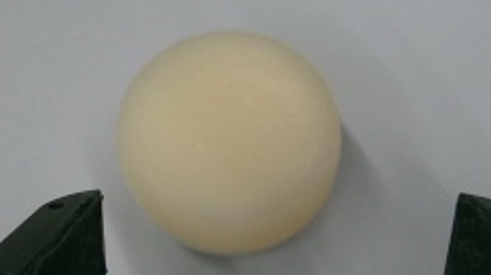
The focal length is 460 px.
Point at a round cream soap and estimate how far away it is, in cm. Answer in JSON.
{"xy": [229, 123], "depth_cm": 12.3}
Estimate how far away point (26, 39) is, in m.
0.183
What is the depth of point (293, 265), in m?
0.146
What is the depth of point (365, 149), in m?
0.159
